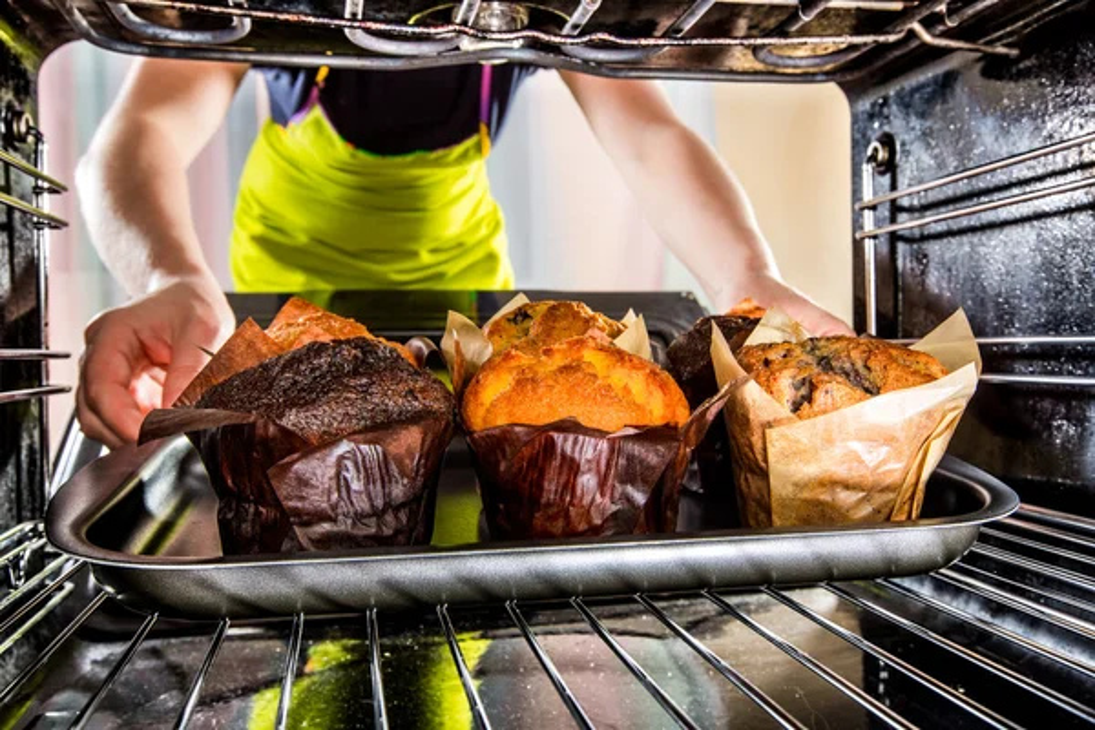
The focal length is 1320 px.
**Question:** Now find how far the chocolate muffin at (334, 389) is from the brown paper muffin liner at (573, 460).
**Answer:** 9.4 centimeters

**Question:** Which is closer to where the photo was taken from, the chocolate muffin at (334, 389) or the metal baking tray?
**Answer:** the metal baking tray

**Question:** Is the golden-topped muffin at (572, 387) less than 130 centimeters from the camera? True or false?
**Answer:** true

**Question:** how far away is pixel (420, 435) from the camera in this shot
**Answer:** 48.9 centimeters

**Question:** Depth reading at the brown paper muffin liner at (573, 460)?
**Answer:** 49.2 centimeters

